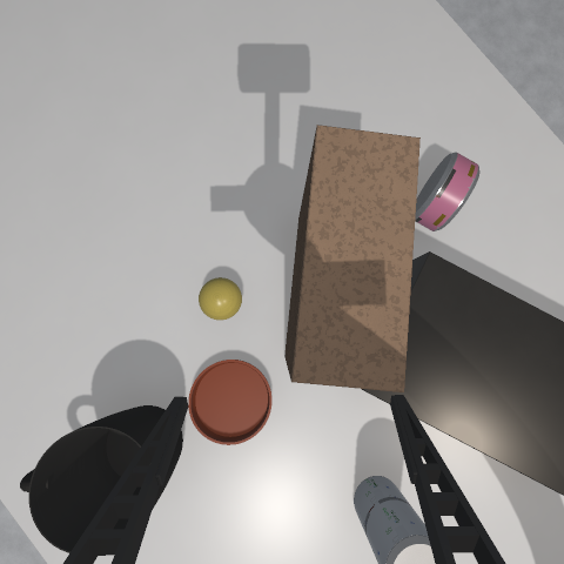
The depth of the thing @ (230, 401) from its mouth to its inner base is 1.4 centimeters.
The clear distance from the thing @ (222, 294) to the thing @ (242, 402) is 4.4 centimeters.
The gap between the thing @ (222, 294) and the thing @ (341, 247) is 5.4 centimeters.
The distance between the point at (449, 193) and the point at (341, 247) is 21.0 centimeters.
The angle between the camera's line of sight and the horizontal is 83 degrees.
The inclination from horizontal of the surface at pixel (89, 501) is 87 degrees.
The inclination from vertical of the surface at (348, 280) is 90 degrees.
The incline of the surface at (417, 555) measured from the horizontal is 0 degrees.
